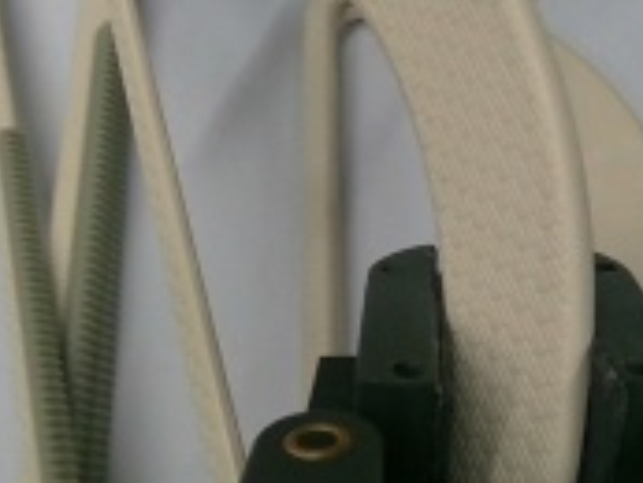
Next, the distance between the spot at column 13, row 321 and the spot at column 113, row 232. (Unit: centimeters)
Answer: 2.8
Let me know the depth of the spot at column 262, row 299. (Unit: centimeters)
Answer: 16.5
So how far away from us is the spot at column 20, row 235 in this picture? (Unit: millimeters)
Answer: 189
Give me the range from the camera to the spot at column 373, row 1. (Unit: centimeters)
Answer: 8.6
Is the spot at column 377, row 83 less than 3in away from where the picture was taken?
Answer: No
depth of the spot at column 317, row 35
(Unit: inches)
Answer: 7.2
